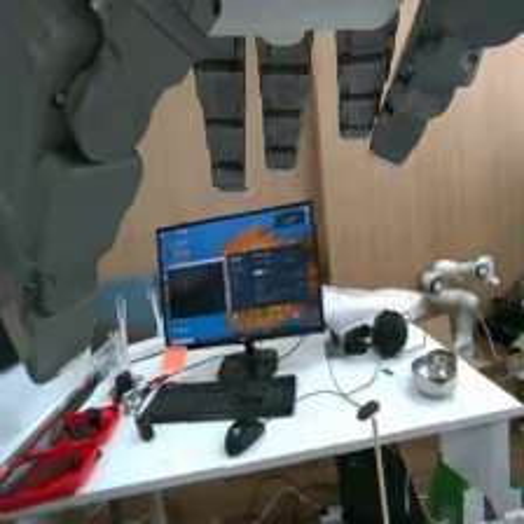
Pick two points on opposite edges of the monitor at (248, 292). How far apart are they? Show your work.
True size ≈ 54.1 cm
Opposite edges: (161, 301), (320, 285)
Size in pixels = sqrt((320 - 161)^2 + (301 - 285)^2) = 160 px
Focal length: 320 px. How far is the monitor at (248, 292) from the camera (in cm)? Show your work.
Depth = focal length * true size / size in pixels = 320 * 54.1 / 160 = 108.2 cm
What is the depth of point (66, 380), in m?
1.172
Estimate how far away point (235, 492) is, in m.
1.720
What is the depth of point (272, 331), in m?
1.058
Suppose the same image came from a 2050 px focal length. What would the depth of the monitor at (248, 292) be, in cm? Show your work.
Depth = focal length * true size / size in pixels = 2050 * 54.1 / 160 = 693.2 cm
